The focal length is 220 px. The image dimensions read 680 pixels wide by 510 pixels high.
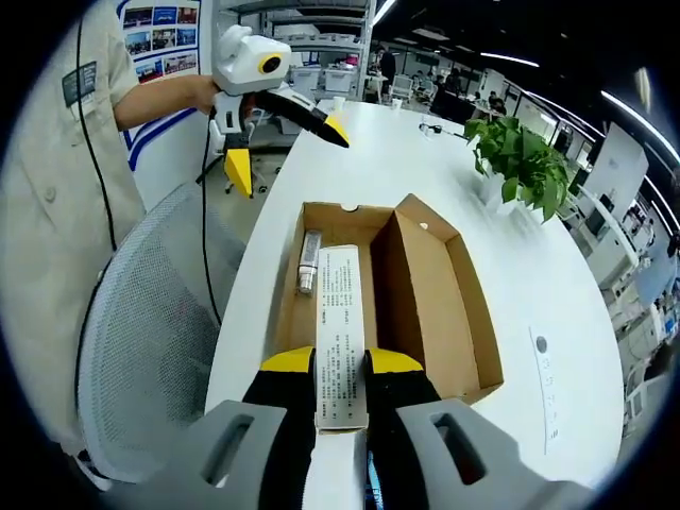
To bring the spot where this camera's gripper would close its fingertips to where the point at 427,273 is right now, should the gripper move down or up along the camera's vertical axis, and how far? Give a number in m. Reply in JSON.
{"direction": "up", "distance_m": 0.022}

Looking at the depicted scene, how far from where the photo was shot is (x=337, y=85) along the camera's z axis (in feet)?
5.770

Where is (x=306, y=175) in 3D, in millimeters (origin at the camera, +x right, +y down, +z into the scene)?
(-93, -201, 572)

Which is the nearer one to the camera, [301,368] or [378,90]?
[301,368]

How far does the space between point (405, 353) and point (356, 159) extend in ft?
1.926

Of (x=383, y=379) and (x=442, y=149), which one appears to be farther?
(x=442, y=149)

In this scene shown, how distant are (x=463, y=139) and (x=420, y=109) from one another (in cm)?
408.7

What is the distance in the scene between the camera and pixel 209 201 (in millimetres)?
1648

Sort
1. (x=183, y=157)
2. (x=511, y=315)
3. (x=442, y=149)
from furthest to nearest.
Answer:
(x=183, y=157)
(x=442, y=149)
(x=511, y=315)

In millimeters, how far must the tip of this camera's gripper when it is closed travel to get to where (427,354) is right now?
128

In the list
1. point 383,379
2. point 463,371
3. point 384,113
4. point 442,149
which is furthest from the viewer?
point 384,113

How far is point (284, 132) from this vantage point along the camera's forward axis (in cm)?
213.2

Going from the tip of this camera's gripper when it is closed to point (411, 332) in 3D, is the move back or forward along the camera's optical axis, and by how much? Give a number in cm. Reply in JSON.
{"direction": "forward", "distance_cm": 11.5}

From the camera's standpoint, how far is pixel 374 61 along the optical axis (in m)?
4.251

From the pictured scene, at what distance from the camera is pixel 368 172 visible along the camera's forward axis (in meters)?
0.614

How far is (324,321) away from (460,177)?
76.2cm

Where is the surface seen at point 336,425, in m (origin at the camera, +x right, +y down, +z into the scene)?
(-0.002, 0.087, 0.087)

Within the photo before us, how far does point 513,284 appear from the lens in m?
0.388

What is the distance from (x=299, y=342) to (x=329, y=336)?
19.2cm

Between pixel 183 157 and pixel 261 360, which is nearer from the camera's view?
pixel 261 360

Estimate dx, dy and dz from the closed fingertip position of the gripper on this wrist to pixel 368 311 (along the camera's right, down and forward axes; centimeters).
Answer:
(3.0, 3.7, 20.2)

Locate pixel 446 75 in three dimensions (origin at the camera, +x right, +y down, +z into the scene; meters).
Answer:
(2.792, -4.633, 4.069)

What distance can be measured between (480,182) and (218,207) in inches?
69.85

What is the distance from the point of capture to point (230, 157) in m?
0.187

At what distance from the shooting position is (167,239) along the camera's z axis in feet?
0.808

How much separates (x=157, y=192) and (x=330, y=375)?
184.9 centimetres

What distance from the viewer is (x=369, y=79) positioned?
4.086 metres
